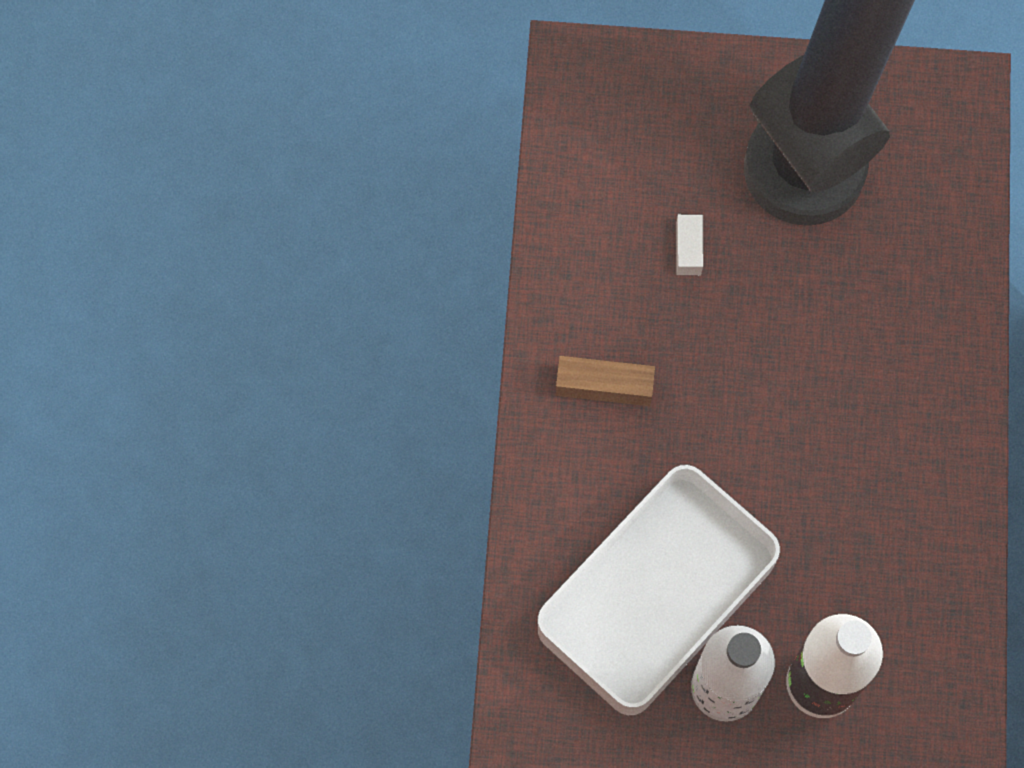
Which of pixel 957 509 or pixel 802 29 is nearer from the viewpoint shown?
pixel 957 509

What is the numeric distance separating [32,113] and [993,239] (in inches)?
59.95

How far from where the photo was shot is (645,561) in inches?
86.37

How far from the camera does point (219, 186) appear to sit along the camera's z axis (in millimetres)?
3180

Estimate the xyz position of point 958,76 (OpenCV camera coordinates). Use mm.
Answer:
(477, -328, 2366)

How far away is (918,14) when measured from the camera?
3.270 metres

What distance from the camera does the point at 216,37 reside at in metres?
3.256

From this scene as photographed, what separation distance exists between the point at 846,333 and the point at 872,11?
1.413ft

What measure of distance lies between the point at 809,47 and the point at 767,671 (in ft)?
1.914

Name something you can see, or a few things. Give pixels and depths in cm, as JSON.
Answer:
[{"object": "block", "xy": [605, 381], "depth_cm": 222.3}]

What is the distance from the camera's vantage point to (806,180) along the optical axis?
2.194 m

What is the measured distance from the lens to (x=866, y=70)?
6.702 ft

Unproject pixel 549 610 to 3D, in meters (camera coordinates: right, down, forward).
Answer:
(0.037, 0.221, 2.165)

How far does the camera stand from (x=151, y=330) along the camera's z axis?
3.111 meters

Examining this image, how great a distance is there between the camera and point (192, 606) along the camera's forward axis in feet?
9.797

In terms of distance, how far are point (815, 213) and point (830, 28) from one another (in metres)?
0.313

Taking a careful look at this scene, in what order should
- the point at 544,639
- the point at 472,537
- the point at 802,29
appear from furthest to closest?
the point at 802,29 > the point at 472,537 > the point at 544,639

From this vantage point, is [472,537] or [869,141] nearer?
[869,141]
